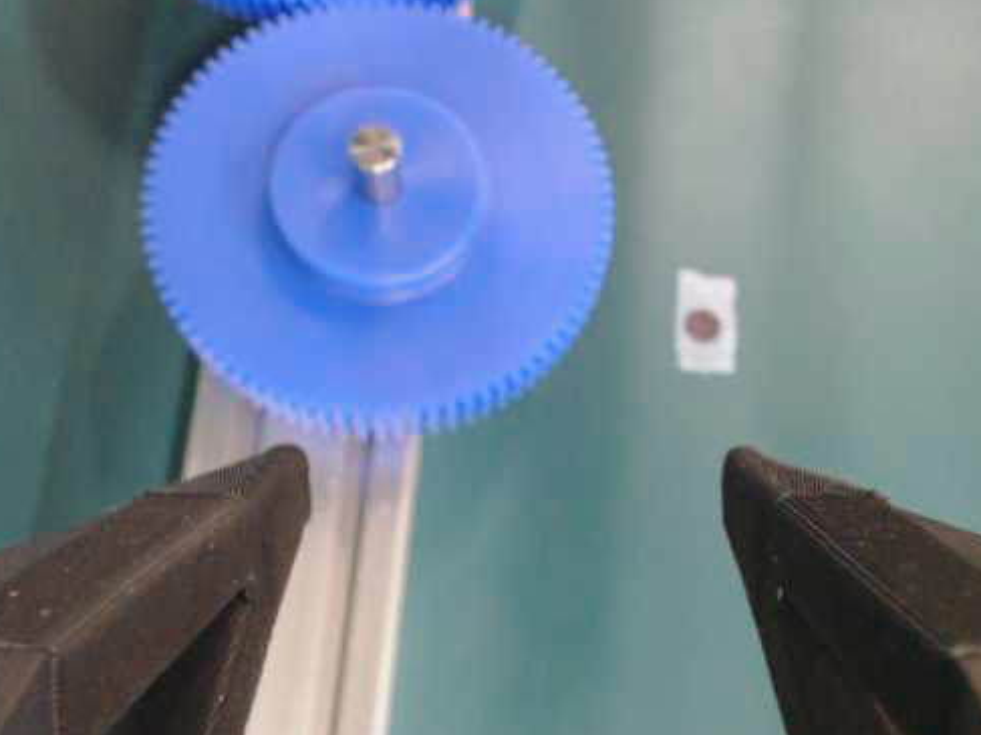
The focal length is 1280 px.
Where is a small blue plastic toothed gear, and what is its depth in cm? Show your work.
Pixel: (367, 315)
Edge pixels: (144, 221), (613, 221)
Size in pixels = 613 - 144 = 469 px
True size ≈ 12.3 cm
Distance = focal length · true size / size in pixels = 1280 · 12.3 / 469 = 33.6 cm
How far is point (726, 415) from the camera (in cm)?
38.4
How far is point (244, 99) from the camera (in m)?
0.342
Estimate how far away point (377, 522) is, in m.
0.358
